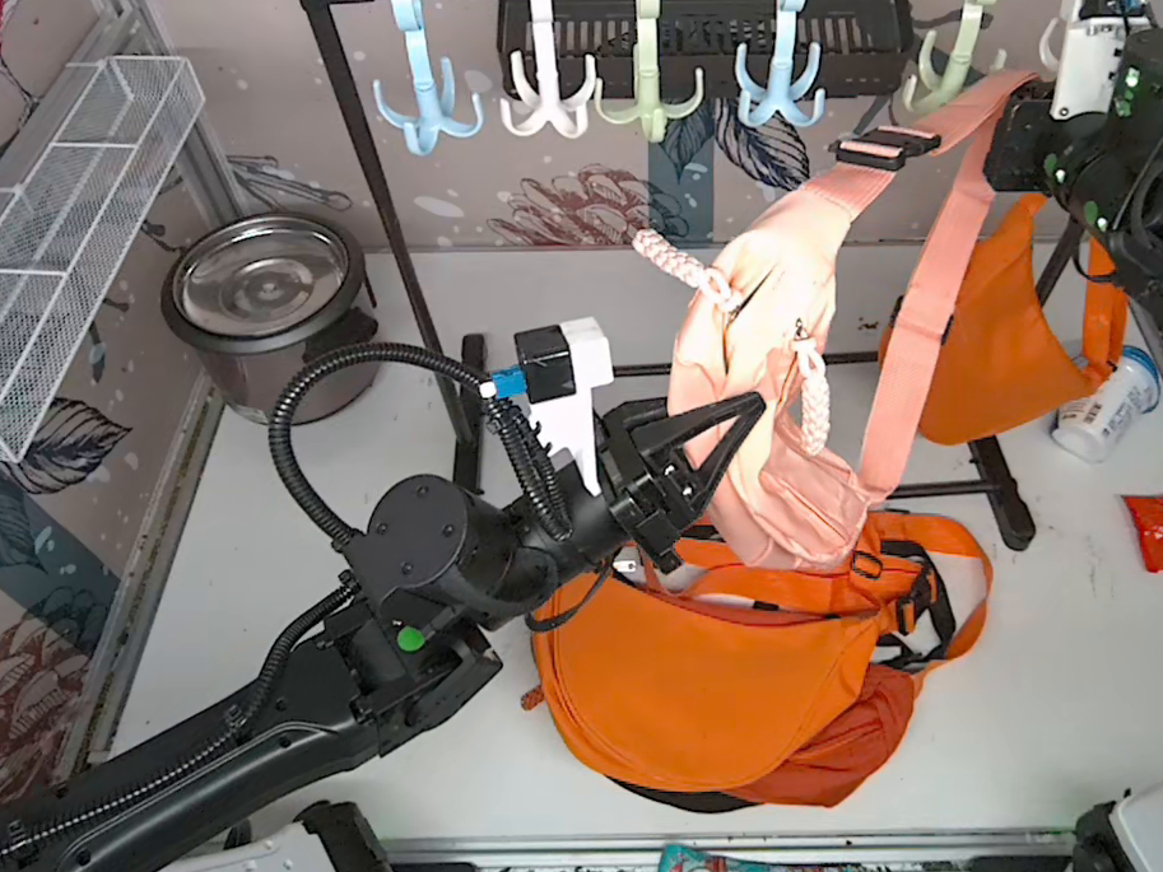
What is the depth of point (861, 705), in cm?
80.1
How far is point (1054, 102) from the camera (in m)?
0.595
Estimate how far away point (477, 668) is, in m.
0.513
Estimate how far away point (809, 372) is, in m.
0.507
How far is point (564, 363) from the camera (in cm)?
47.4
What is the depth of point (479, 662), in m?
0.510
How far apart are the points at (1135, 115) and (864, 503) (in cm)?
30.4
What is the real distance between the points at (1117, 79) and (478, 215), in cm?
88.3
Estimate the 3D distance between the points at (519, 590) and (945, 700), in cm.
52.8
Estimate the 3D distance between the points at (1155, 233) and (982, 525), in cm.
54.0
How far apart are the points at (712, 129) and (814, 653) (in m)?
0.633
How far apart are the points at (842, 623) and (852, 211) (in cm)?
44.8
